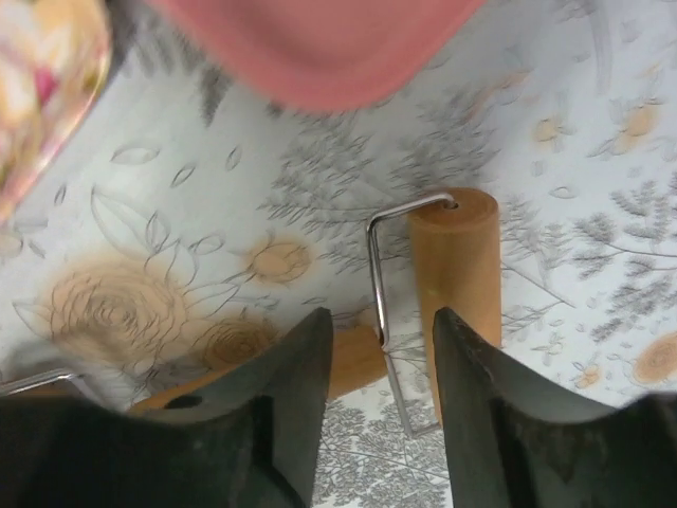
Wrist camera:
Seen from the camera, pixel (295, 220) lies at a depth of 15.6 centimetres.
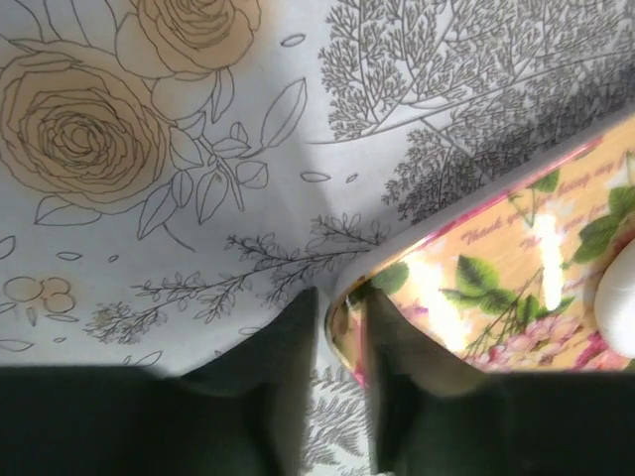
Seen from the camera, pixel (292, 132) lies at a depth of 11.7 centimetres.
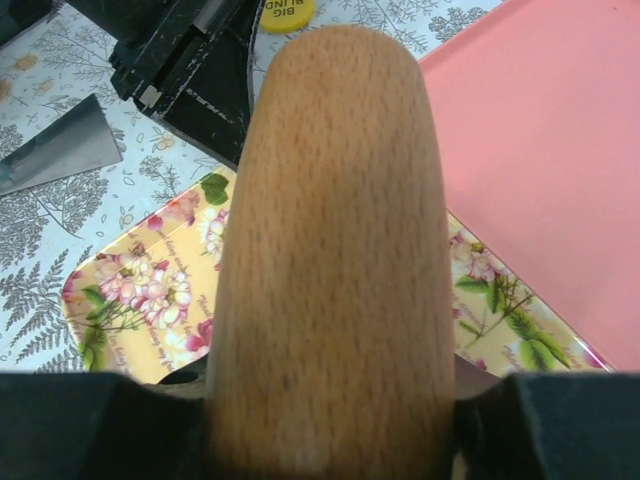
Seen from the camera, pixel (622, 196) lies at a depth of 24.2 centimetres.
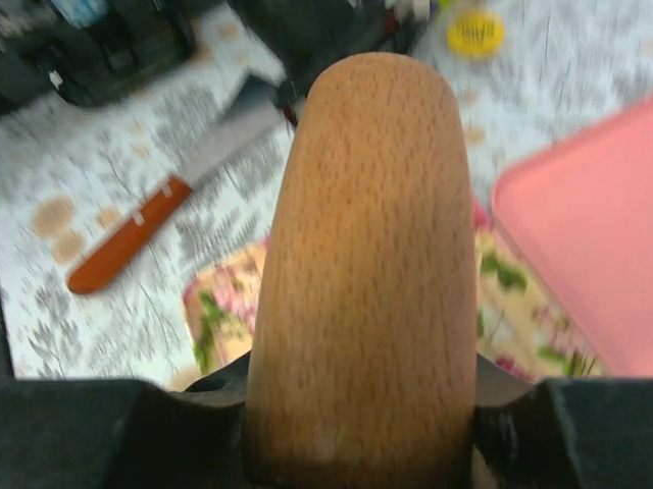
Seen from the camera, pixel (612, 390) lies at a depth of 3.0 centimetres.
